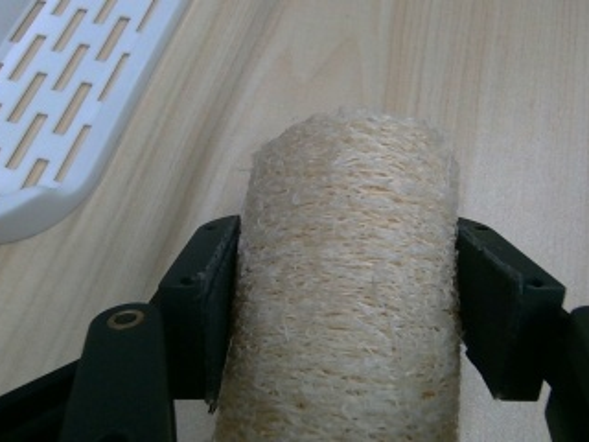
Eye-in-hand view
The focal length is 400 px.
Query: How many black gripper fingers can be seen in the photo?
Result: There are two black gripper fingers.
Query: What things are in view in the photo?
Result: A beige, fibrous loofah-like cylinder, a white slotted plastic item, black gripper fingers and a light wood-grain surface are in view.
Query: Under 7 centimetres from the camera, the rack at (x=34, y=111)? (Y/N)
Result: N
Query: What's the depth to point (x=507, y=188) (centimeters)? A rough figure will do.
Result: 12 centimetres
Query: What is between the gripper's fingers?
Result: A beige, rough, fibrous cylinder that looks like a loofah is between the gripper's fingers.
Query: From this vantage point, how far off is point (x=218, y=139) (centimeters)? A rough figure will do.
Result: 13 centimetres
